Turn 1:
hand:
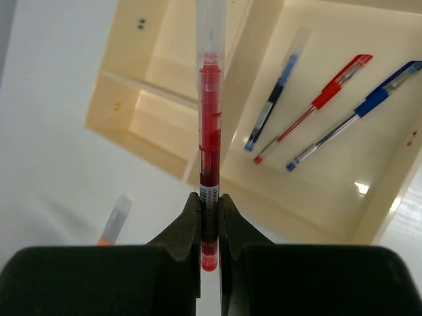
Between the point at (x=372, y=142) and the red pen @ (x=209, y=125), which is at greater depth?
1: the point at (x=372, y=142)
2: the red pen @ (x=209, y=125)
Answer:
1
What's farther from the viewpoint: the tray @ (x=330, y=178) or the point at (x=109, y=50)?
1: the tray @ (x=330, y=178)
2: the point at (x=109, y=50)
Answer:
2
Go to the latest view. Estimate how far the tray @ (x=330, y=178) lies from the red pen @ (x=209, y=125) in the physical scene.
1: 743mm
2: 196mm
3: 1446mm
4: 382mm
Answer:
2
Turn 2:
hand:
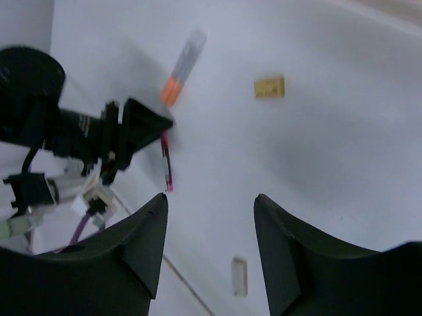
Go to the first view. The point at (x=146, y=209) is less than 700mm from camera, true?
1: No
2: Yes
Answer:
2
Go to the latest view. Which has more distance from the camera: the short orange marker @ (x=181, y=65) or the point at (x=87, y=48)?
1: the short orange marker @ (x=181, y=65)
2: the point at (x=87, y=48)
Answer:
2
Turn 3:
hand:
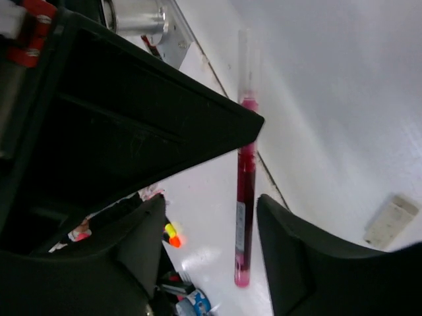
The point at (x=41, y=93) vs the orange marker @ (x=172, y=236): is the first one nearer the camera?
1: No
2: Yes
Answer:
2
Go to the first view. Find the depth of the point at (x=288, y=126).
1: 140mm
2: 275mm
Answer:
2
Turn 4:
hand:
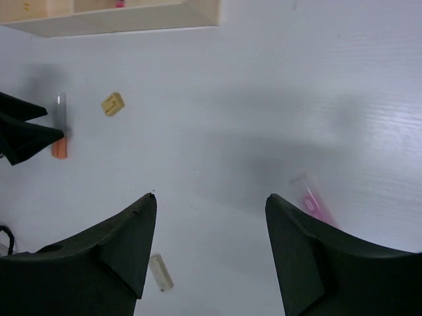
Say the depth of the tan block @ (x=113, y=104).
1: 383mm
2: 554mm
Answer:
1
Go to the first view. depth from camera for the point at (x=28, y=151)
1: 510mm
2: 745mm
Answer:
1
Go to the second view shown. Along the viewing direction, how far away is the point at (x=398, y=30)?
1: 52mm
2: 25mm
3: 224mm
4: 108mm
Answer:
3
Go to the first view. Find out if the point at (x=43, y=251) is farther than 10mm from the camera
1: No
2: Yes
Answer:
2
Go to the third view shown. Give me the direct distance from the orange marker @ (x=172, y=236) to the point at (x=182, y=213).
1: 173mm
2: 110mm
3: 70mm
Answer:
2
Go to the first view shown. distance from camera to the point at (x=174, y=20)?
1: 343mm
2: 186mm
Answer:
1
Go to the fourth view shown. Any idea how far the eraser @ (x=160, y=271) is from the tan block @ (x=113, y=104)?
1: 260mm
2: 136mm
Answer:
1
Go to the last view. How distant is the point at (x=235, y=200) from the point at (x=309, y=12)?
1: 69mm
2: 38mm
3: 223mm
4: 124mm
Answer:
3
